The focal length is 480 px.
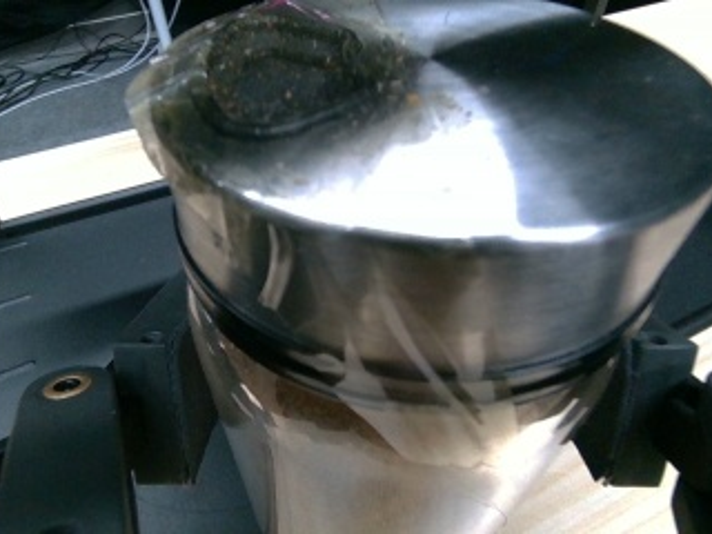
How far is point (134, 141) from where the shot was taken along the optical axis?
1.176 feet

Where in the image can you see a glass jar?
(446, 256)

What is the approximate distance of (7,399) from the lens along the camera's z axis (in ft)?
0.660

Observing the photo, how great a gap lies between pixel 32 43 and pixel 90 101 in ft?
1.822

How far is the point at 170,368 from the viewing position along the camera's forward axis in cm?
7.3

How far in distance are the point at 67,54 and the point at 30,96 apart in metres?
0.290

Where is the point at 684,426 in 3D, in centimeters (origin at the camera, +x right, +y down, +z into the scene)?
(4.9, 2.4, 7.3)

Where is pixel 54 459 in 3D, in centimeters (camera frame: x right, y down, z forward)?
(-3.6, 2.3, 5.6)

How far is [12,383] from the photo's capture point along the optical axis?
0.206m

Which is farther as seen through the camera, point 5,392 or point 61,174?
point 61,174

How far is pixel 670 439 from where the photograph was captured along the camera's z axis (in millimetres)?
75

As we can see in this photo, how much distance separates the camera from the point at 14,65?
1.973m

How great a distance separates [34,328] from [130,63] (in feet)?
7.110

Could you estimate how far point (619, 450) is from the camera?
0.258 feet

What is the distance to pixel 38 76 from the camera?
194.9 centimetres

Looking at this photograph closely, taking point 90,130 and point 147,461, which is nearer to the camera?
point 147,461

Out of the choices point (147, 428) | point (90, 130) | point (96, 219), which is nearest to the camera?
point (147, 428)

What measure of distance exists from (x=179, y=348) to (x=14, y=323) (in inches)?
8.15
